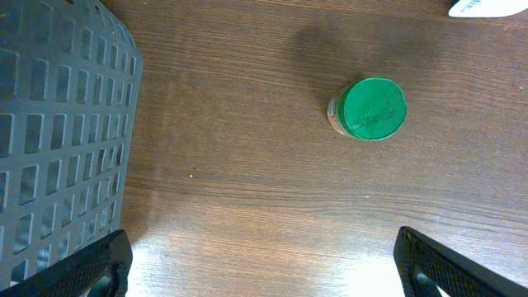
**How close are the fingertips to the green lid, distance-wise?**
0.228 metres.

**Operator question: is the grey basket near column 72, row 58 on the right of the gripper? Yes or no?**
No.

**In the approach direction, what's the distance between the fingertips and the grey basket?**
0.148 metres.

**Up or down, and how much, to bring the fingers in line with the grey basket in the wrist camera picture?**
0.044 metres up.

